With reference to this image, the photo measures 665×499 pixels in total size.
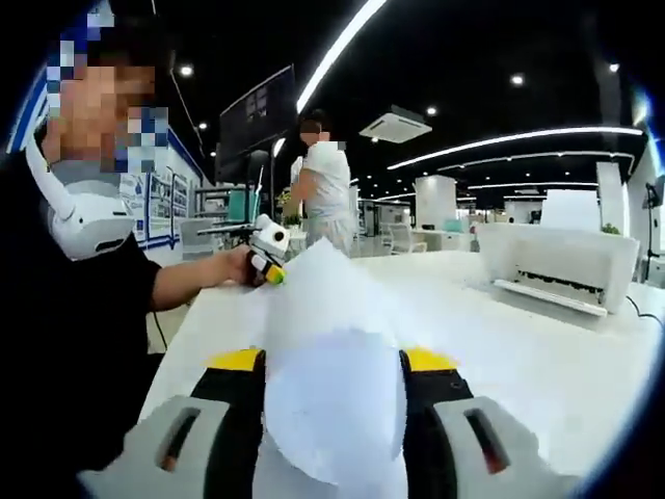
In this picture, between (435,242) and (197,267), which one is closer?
(197,267)

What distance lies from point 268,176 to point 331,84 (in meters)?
2.386

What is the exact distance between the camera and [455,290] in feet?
1.351

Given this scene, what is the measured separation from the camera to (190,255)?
6.103 ft

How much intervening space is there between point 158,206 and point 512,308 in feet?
11.256

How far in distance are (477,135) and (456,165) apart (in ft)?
5.832

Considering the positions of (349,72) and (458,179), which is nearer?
(349,72)

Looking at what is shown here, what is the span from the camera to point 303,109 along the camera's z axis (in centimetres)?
267.7

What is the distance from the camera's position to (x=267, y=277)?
1.321ft

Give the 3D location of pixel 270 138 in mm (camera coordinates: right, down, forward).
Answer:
(-266, -493, 833)

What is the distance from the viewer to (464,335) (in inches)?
9.06

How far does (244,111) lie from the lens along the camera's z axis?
884mm

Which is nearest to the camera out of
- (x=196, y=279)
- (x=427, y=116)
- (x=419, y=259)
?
(x=196, y=279)

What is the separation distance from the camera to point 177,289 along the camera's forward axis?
417 mm

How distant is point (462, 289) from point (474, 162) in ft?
19.086

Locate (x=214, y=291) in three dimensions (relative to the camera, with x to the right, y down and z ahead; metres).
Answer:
(-0.260, 0.087, 0.430)

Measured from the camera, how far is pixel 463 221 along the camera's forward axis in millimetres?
3958

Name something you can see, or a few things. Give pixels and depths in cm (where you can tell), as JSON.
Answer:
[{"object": "white worktop", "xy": [540, 363]}, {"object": "black wall-mounted monitor", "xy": [256, 120], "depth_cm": 85.2}, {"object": "white box-shaped desktop printer", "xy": [562, 264]}]
